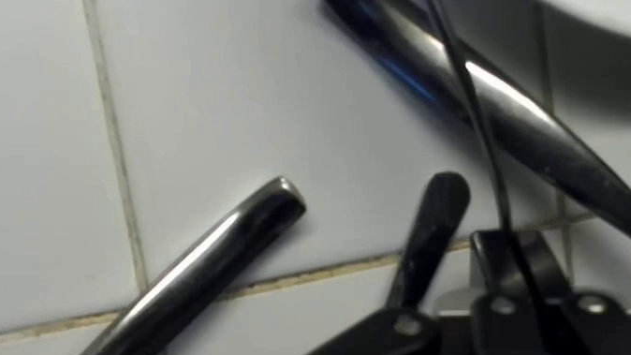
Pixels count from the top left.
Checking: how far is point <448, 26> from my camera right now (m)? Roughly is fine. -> That's 0.16 metres.
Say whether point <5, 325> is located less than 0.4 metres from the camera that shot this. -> yep
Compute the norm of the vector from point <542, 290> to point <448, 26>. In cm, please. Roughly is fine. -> My estimate is 7 centimetres.
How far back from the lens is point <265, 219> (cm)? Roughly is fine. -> About 16 centimetres.
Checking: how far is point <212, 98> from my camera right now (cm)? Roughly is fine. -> 17 centimetres.
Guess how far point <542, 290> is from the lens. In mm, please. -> 133 millimetres.
